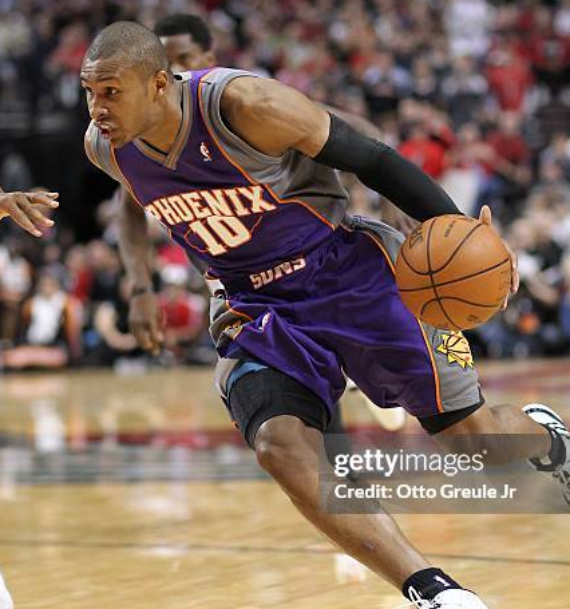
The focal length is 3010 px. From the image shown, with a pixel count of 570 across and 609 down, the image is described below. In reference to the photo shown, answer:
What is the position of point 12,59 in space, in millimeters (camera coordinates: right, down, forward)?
(-3245, -2918, 35925)

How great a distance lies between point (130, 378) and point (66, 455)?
1186 centimetres

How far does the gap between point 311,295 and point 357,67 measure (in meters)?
26.7

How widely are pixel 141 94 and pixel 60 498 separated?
579cm

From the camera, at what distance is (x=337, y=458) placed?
9.57 m

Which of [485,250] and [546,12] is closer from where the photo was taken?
[485,250]

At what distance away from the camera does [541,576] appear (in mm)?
9464

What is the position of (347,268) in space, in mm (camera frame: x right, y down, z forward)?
(176, -102, 8503)

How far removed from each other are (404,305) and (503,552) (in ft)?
7.31

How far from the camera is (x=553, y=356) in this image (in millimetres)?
30181

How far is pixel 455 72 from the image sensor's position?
1327 inches

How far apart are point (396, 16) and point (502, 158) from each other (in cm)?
450

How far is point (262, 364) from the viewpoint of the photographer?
321 inches

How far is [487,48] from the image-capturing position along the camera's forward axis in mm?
35014

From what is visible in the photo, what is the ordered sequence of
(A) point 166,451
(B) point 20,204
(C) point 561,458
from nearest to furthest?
1. (B) point 20,204
2. (C) point 561,458
3. (A) point 166,451

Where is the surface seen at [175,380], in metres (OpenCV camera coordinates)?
(-0.98, 0.69, 27.07)

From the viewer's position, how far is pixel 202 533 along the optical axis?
11.5 meters

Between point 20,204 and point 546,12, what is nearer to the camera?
point 20,204

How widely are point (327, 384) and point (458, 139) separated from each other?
79.8 feet

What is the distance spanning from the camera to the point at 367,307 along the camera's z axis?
8361 millimetres

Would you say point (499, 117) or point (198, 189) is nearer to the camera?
point (198, 189)

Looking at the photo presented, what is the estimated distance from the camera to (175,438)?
1777cm

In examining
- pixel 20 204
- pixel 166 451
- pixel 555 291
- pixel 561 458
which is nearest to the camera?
pixel 20 204
